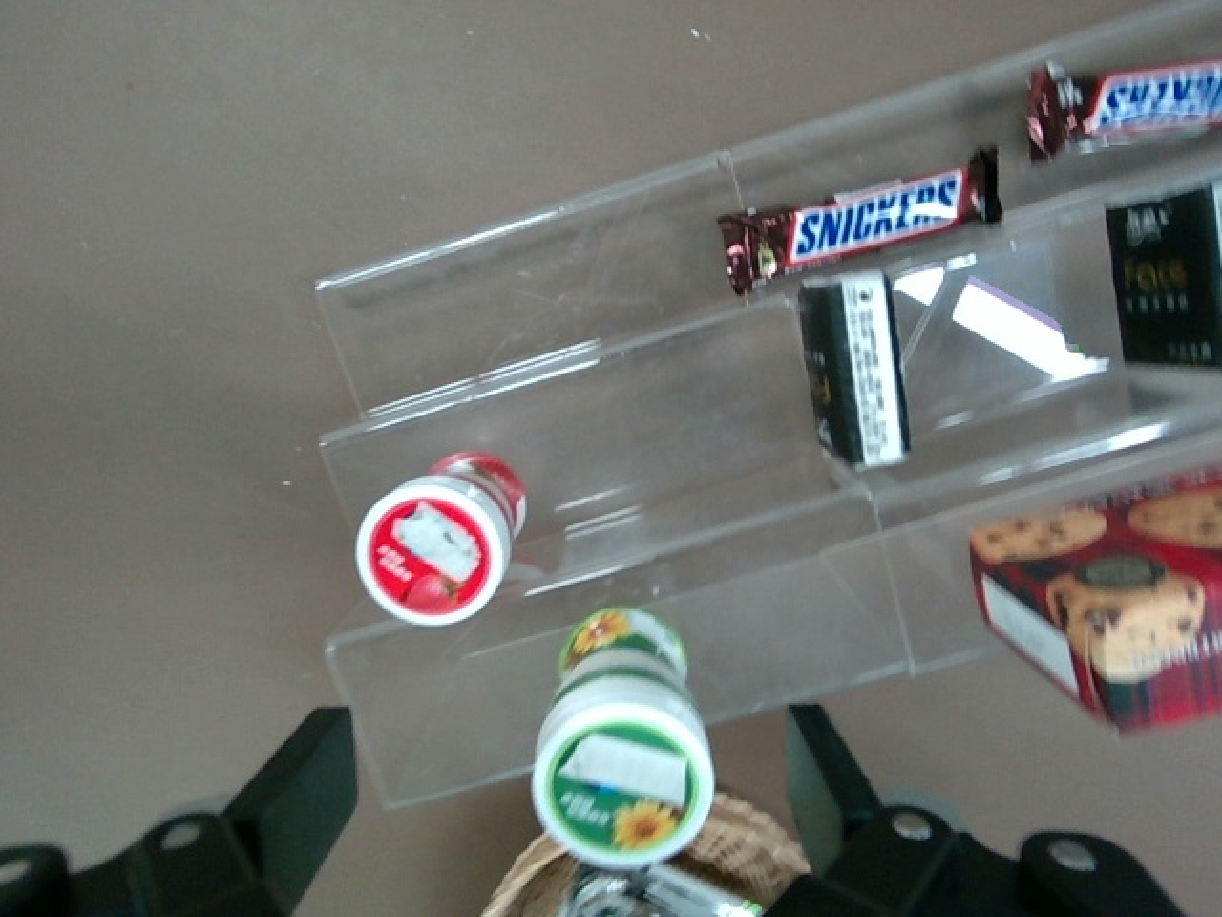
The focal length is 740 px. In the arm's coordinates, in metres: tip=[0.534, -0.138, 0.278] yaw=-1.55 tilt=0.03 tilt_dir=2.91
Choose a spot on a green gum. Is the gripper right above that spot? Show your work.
Green gum: at (623, 763)
Spot straight below the gripper: (609, 474)
Error right in the picture: about 0.009 m
Error up in the picture: about -0.044 m
Picture right, in the arm's axes = (cos(yaw), sin(yaw)) = (cos(-1.55), sin(-1.55)) = (0.021, -1.000)
Picture up, in the arm's axes = (-sin(yaw), cos(yaw)) = (1.000, 0.021)
Move = error right * picture right + error up * picture up = 0.009 * (0.021, -1.000) + (-0.044) * (1.000, 0.021) = (-0.044, -0.010) m
Goal = tip + move = (0.534, -0.138) + (-0.044, -0.010) = (0.490, -0.148) m
Length of the move = sqrt((-0.044)^2 + (-0.010)^2) = 0.045 m
Lined up (within 0.02 m)? 0.045 >= 0.02, so no
